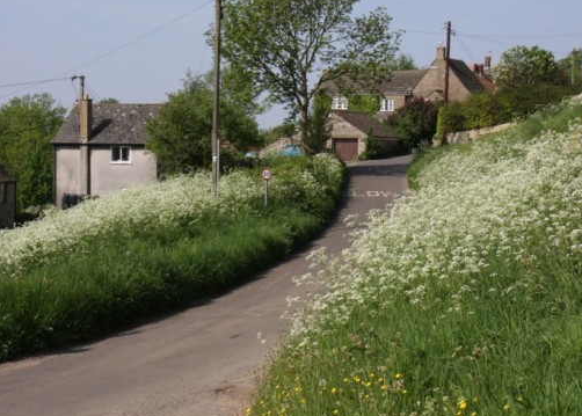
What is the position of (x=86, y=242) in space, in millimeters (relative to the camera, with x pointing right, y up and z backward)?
(-4506, -765, -20862)

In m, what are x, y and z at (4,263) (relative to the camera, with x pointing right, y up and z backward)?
(-5.63, -1.09, -18.54)

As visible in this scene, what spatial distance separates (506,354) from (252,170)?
3129 cm

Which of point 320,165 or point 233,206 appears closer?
point 233,206

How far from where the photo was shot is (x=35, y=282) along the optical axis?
16.3 m

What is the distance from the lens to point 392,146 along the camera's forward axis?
79553mm

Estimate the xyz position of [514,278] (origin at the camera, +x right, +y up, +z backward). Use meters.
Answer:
(2.03, -0.64, -8.68)

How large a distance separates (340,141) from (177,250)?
186 feet

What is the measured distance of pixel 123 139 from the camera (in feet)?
215

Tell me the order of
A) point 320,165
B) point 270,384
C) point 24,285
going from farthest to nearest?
1. point 320,165
2. point 24,285
3. point 270,384

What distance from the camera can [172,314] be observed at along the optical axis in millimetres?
18637

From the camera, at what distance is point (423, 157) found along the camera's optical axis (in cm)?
5507

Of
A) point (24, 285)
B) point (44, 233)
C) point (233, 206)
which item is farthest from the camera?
point (233, 206)

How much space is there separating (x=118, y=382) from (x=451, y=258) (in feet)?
17.2

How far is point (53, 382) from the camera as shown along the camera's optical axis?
43.0ft

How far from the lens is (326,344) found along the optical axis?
860cm

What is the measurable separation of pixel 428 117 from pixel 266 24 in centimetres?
2605

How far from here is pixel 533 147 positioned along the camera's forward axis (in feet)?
54.5

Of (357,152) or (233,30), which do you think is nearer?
(233,30)

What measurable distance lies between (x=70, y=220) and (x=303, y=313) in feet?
44.2

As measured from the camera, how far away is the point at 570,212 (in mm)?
9963

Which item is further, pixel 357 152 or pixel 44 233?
pixel 357 152

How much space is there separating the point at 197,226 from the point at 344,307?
16091 millimetres
